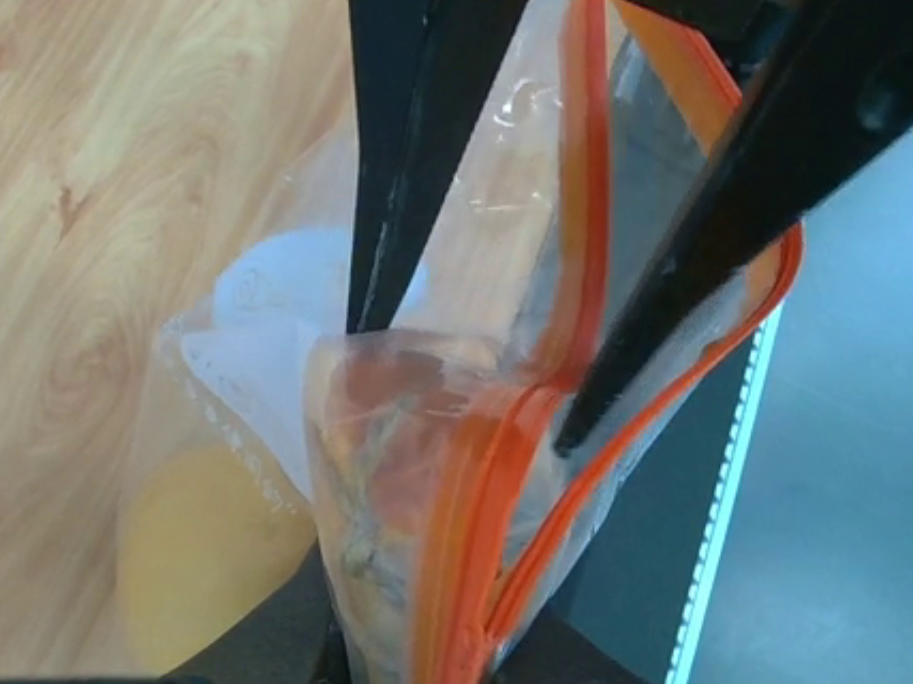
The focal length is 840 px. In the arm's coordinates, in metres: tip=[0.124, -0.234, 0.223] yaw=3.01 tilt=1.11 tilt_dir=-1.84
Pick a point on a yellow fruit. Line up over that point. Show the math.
Yellow fruit: at (197, 539)
Spot straight below the gripper: (407, 533)
Offset right in the image ≈ -0.032 m
Offset up in the image ≈ 0.015 m
Image right, in the arm's axes = (cos(yaw), sin(yaw)) = (cos(3.01), sin(3.01)) = (-0.991, 0.131)
Image up, in the arm's axes = (-sin(yaw), cos(yaw)) = (-0.131, -0.991)
Move = offset right * image right + offset up * image up = -0.032 * (-0.991, 0.131) + 0.015 * (-0.131, -0.991) = (0.030, -0.019) m
Target = tip + move = (0.124, -0.234) + (0.030, -0.019) = (0.154, -0.253) m
Length of the move = sqrt(0.030^2 + (-0.019)^2) = 0.036 m
Lined up before the move (within 0.02 m)? 0.036 >= 0.02, so no
